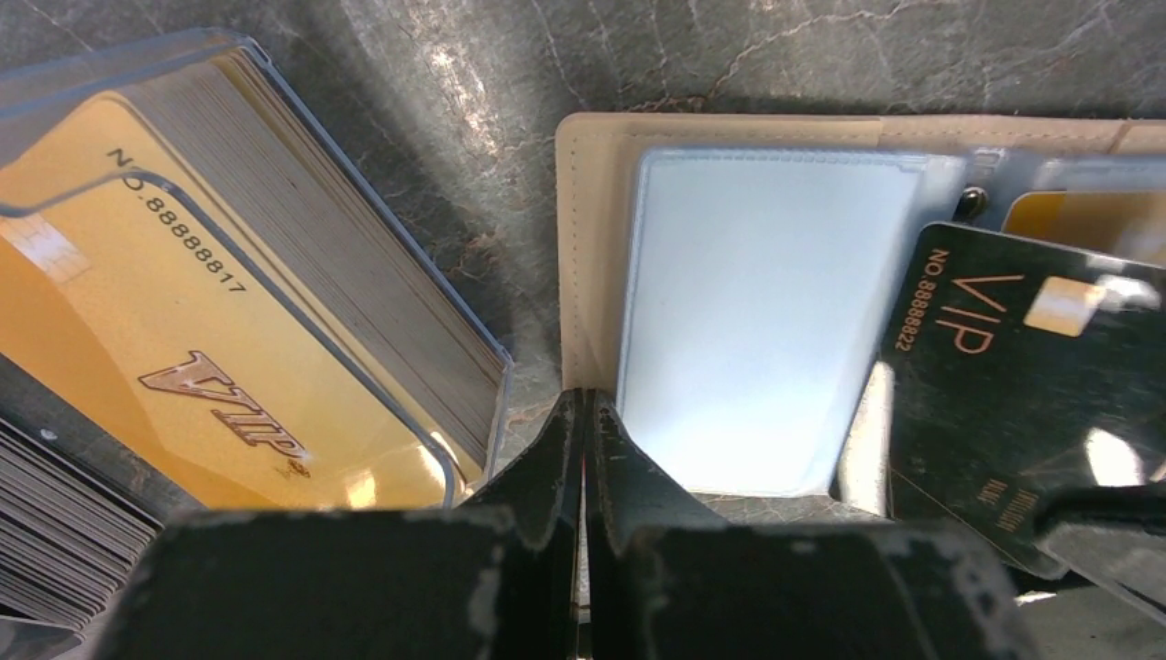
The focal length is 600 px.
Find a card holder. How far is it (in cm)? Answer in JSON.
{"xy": [758, 316], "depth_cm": 12.9}
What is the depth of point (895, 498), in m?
0.151
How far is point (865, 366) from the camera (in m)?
0.135
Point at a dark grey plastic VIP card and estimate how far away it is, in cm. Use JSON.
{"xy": [1004, 373], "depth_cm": 11.9}
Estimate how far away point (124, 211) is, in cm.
8.6
